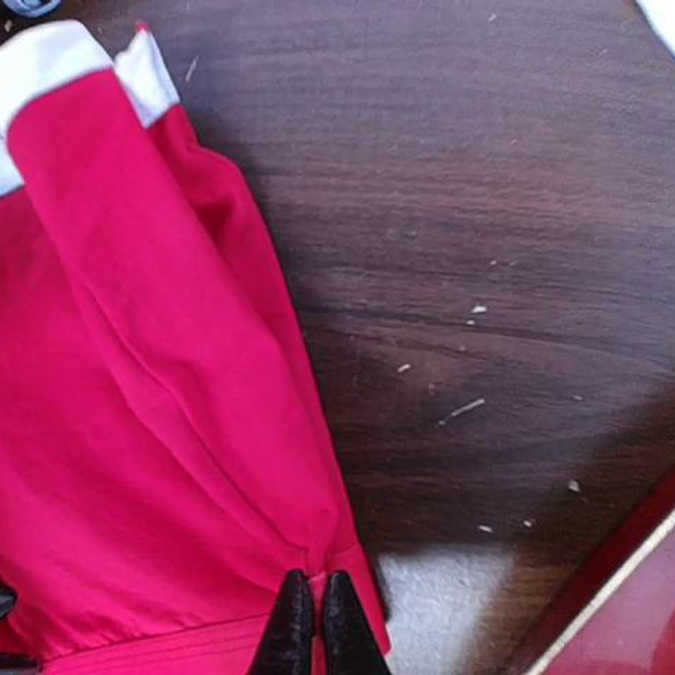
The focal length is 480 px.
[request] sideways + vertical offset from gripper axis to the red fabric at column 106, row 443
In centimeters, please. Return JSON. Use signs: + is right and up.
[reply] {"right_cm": -6.2, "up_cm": 0.6}
